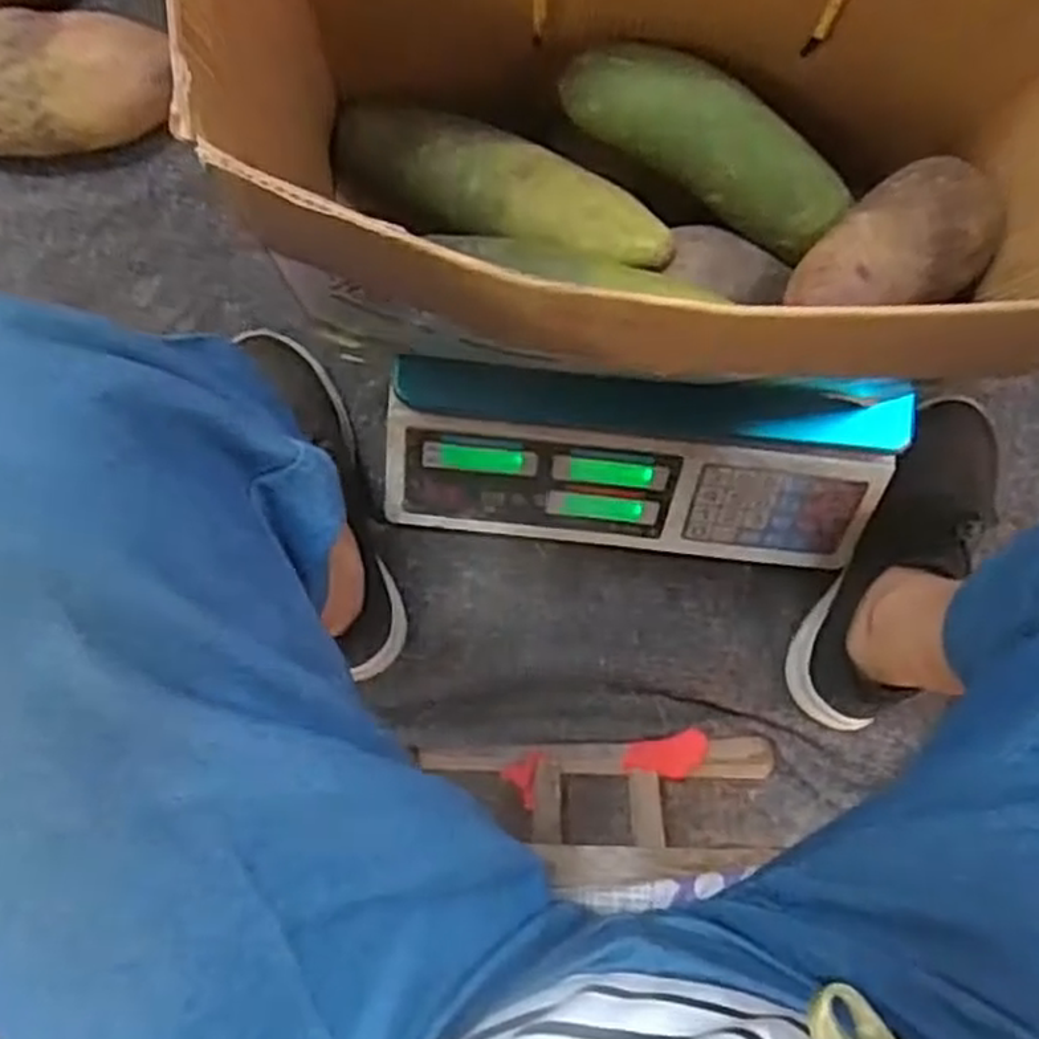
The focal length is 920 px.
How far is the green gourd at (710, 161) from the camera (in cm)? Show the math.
Endpoints: (578, 53), (837, 221)
True size ≈ 15.4 cm
Size in pixels = √((837 - 578)² + (221 - 53)²) = 309 px
Distance = focal length · true size / size in pixels = 920 · 15.4 / 309 = 45.9 cm
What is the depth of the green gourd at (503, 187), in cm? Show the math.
Endpoints: (334, 144), (669, 228)
True size ≈ 18.1 cm
Size in pixels = √((669 - 334)² + (228 - 144)²) = 345 px
Distance = focal length · true size / size in pixels = 920 · 18.1 / 345 = 48.3 cm
